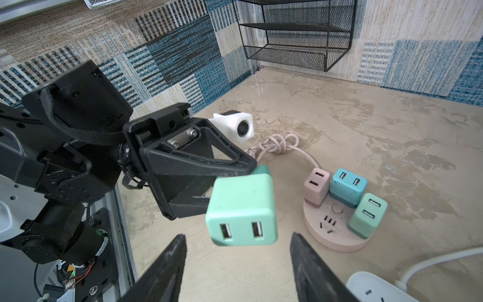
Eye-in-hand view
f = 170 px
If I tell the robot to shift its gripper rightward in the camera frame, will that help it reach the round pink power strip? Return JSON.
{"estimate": "yes"}
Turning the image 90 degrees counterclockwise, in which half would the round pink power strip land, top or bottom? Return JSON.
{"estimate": "top"}
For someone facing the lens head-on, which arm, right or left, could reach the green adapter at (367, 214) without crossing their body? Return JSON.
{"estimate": "left"}
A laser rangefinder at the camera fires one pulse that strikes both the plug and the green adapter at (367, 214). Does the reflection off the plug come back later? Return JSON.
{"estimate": "no"}
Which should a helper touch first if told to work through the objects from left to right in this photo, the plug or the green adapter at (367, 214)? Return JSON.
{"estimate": "the plug"}
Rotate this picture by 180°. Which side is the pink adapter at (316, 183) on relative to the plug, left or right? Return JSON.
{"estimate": "left"}
